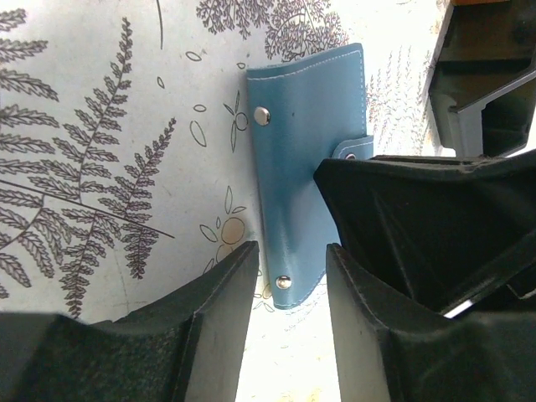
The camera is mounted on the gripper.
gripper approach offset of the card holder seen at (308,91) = 4 centimeters
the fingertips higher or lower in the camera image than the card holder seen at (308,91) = lower
